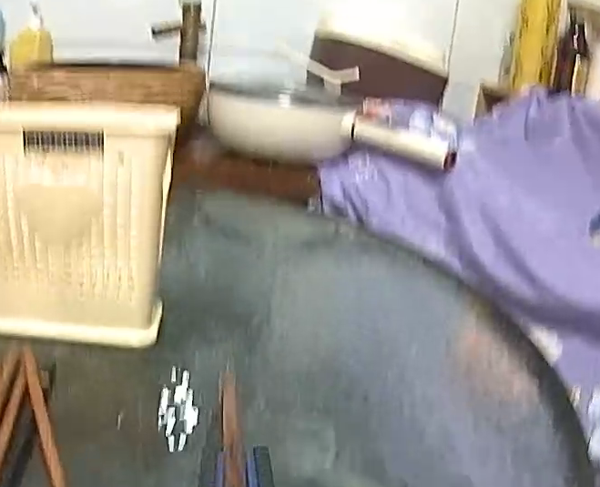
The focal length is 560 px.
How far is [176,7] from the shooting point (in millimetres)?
1237

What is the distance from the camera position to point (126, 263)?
1.194 ft

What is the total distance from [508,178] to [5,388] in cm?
84.5

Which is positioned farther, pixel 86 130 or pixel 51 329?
pixel 51 329

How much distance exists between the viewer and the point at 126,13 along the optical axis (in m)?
1.221

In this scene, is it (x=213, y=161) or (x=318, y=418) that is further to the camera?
(x=213, y=161)

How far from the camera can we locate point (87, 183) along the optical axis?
0.338 metres

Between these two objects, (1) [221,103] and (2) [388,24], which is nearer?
(1) [221,103]

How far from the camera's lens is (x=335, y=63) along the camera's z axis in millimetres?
1123

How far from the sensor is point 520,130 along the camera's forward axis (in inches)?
44.62

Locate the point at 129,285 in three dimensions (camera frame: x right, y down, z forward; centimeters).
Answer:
(-11.7, 2.8, 37.2)

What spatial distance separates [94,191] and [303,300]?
0.224m

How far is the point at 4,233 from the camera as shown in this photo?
0.346 meters

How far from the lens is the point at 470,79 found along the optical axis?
1.409 metres

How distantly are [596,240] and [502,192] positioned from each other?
17.6 centimetres

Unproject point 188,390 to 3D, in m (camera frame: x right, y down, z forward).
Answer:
(-0.071, 0.094, 0.347)

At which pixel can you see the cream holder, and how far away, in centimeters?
(68, 222), 34.7 centimeters

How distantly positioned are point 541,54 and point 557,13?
4.65 inches

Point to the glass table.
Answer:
[368,322]
